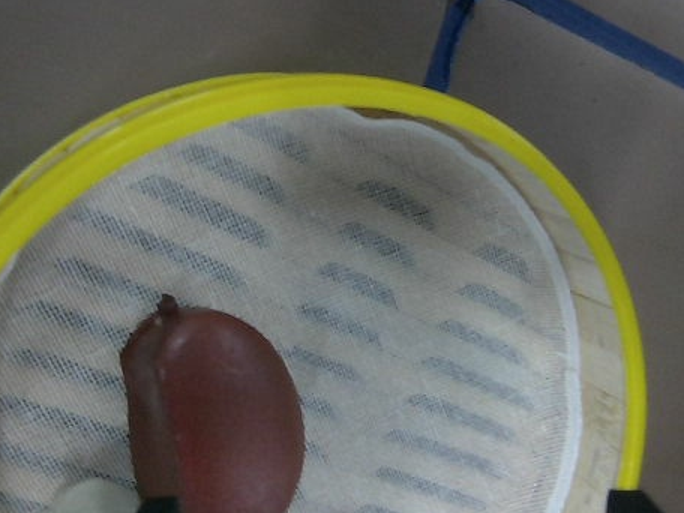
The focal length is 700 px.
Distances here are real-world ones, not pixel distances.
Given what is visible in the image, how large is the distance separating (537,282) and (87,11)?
168 mm

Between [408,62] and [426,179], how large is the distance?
4.7cm

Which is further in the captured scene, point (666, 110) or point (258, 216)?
point (666, 110)

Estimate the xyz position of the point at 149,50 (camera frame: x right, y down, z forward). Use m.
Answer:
(-0.057, -0.062, 0.208)

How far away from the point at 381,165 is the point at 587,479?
0.442 feet

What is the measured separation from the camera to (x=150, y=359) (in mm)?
193

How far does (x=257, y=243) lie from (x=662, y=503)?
0.25 m

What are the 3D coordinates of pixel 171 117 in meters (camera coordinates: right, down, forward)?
(-0.039, -0.032, 0.159)

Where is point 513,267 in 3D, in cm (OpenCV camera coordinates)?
(5.9, 0.4, 24.0)

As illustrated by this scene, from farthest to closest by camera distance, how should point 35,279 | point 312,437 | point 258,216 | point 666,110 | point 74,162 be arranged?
point 666,110 → point 312,437 → point 258,216 → point 35,279 → point 74,162

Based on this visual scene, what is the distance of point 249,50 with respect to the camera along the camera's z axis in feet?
0.72

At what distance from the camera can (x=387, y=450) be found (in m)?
0.24

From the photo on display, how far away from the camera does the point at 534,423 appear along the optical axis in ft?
0.84

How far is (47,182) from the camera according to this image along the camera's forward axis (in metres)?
0.15

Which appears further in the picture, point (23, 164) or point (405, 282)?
point (405, 282)

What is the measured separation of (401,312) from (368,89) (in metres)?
0.08

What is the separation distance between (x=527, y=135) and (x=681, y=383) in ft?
0.49

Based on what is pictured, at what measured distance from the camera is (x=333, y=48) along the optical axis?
229mm

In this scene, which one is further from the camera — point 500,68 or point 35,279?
point 500,68

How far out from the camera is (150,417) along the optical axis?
19.6 centimetres

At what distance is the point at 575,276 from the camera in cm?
23.3

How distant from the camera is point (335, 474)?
0.23 m

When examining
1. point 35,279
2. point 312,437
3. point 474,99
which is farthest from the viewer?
point 474,99
